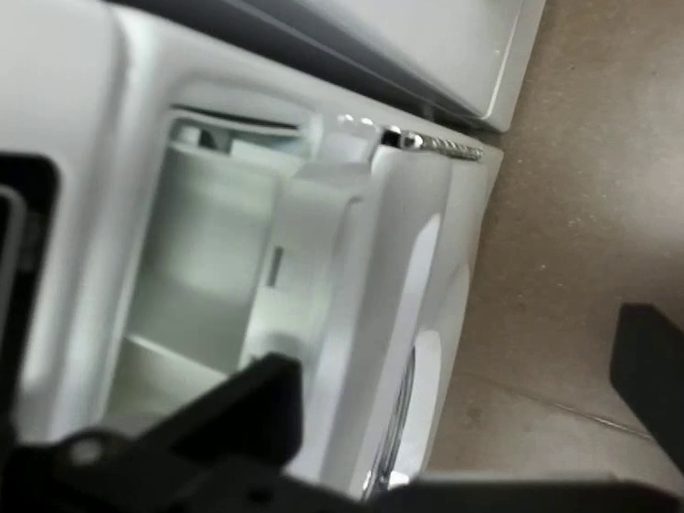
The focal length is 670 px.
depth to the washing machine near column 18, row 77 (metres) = 0.10
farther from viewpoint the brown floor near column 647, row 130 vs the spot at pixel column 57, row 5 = brown floor near column 647, row 130
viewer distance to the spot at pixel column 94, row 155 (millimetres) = 117
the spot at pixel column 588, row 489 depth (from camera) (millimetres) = 98
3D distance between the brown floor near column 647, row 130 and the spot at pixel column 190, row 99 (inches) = 36
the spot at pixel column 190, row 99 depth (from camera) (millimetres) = 147
